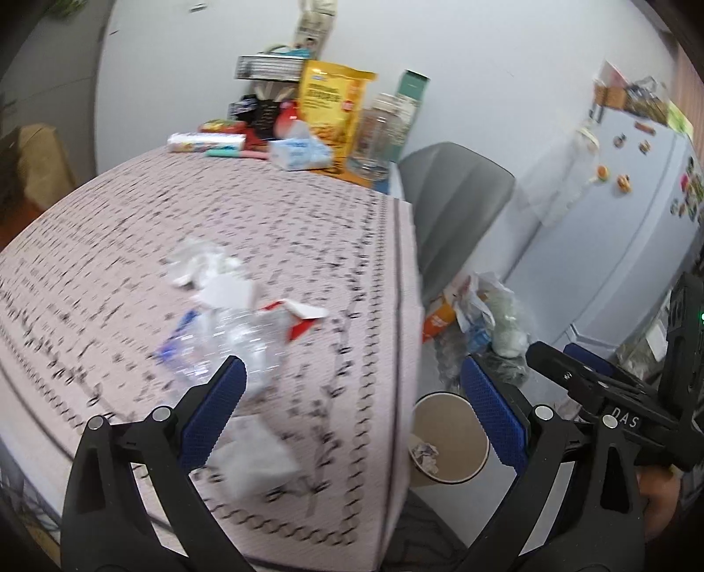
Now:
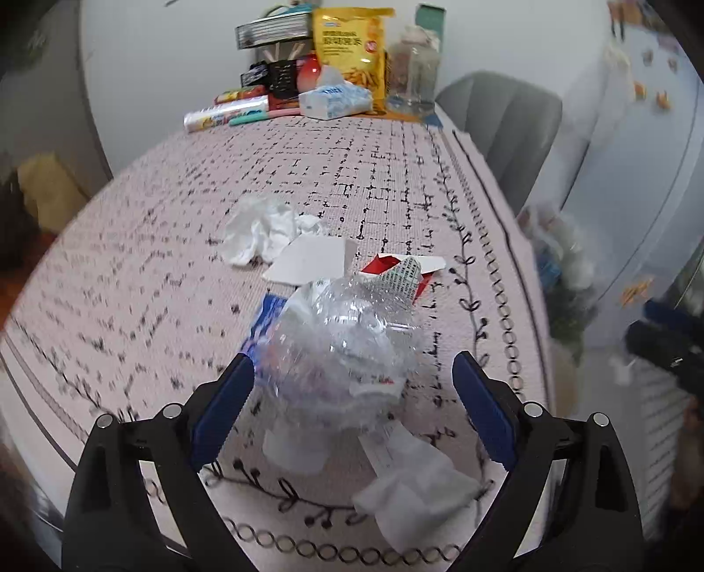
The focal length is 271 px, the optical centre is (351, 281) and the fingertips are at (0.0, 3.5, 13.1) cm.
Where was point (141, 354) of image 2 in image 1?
[95, 333]
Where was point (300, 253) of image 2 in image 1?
[220, 287]
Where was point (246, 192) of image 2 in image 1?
[199, 226]
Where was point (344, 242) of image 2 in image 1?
[253, 285]
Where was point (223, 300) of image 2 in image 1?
[163, 308]
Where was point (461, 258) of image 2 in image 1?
[346, 312]
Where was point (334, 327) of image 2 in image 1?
[226, 340]
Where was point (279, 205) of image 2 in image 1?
[214, 248]
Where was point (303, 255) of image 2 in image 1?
[222, 288]
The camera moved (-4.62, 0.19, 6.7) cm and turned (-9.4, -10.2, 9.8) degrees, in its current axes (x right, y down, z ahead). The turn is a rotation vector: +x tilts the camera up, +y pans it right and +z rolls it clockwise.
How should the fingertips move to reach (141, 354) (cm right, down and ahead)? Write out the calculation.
Same point in image 1: (95, 333)
Lens distortion: too large to triangulate
Estimated depth ≈ 14.9 cm
Right of the camera ≈ -15.5 cm
Down from the camera ≈ 5.4 cm
Offset = (right, down, depth) - fingertips = (-15.5, 5.4, 14.9) - (0.0, 3.5, 13.1) = (-15.5, 1.9, 1.8) cm
Between the fingers? no
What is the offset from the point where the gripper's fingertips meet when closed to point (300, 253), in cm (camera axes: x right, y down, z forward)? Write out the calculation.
Same point in image 1: (220, 287)
Lens distortion: too large to triangulate
Estimated depth ≈ 18.8 cm
Right of the camera = (x - centre x) × depth / focal length = (300 - 351) × 18.8 / 271 = -3.5 cm
Down from the camera = (y - centre y) × depth / focal length = (253 - 281) × 18.8 / 271 = -1.9 cm
Offset = (right, down, depth) - fingertips = (-3.5, -1.9, 18.8) - (0.0, 3.5, 13.1) = (-3.5, -5.4, 5.7) cm
Between the fingers? no
